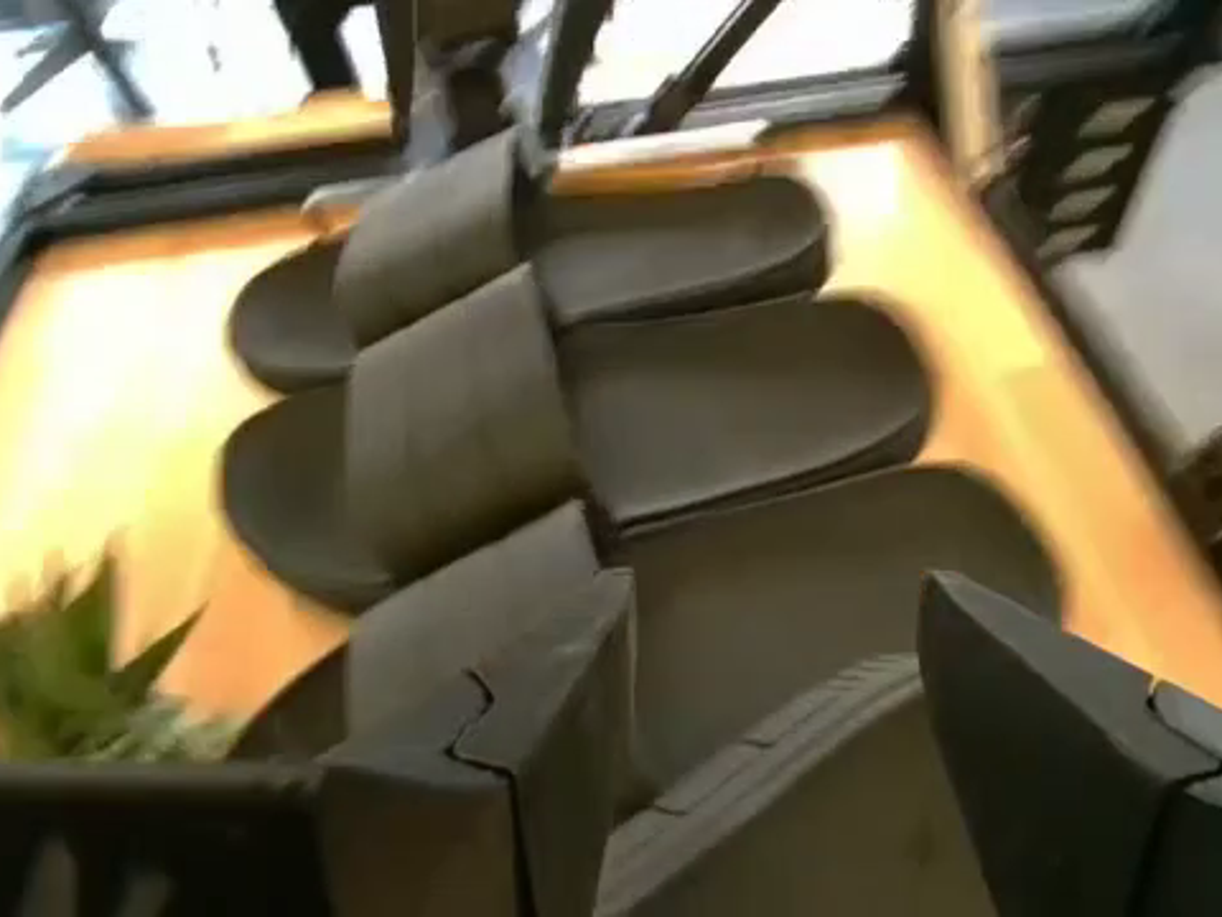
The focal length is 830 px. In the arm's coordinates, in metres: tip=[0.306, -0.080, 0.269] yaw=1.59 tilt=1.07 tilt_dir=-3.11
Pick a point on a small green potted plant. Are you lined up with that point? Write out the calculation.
Small green potted plant: at (59, 704)
Spot straight below the gripper: (745, 786)
Error right in the image ≈ -0.256 m
Error up in the image ≈ 0.080 m
Image right, in the arm's axes = (cos(yaw), sin(yaw)) = (cos(1.59), sin(1.59)) = (-0.019, 1.000)
Image up, in the arm's axes = (-sin(yaw), cos(yaw)) = (-1.000, -0.019)
Move = error right × image right + error up × image up = -0.256 × (-0.019, 1.000) + 0.080 × (-1.000, -0.019) = (-0.075, -0.258) m
Target = tip + move = (0.306, -0.080) + (-0.075, -0.258) = (0.231, -0.338) m
Length of the move = √((-0.075)² + (-0.258)²) = 0.269 m
Lined up (within 0.02 m)? 0.269 ≥ 0.02, so no
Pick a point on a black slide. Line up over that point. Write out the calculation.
Black slide: at (650, 253)
Spot straight below the gripper: (745, 786)
Error right in the image ≈ -0.027 m
Error up in the image ≈ 0.224 m
Image right, in the arm's axes = (cos(yaw), sin(yaw)) = (cos(1.59), sin(1.59)) = (-0.019, 1.000)
Image up, in the arm's axes = (-sin(yaw), cos(yaw)) = (-1.000, -0.019)
Move = error right × image right + error up × image up = -0.027 × (-0.019, 1.000) + 0.224 × (-1.000, -0.019) = (-0.223, -0.031) m
Target = tip + move = (0.306, -0.080) + (-0.223, -0.031) = (0.083, -0.111) m
Length of the move = √((-0.223)² + (-0.031)²) = 0.225 m
Already lined up (within 0.02 m)? 0.225 ≥ 0.02, so no
